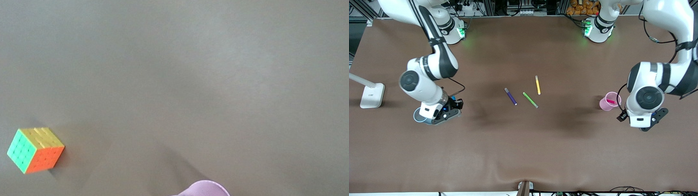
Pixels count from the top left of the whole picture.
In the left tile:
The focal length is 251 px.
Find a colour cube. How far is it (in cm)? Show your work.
Location: (36, 149)
Endpoints: (17, 130), (52, 167)
Size in pixels = √((52 - 17)² + (167 - 130)²) = 51 px
Physical size ≈ 9.3 cm
Depth = focal length × physical size / size in pixels = 251 × 9.3 / 51 = 45.8 cm
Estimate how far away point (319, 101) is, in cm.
32.2
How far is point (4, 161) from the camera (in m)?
0.56
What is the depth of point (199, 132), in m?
0.38
